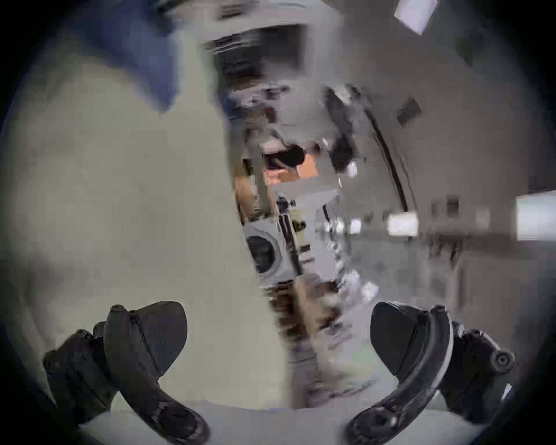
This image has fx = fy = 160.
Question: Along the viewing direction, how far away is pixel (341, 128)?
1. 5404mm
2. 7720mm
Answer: 1

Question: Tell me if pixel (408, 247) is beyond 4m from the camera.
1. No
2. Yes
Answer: 2

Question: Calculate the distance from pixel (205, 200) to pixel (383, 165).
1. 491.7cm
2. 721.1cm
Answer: 2

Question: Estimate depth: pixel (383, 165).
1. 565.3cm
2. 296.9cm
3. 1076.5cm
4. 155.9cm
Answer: 1

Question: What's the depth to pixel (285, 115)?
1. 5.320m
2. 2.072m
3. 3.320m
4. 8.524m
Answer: 1

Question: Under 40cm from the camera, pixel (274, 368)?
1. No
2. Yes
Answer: 1

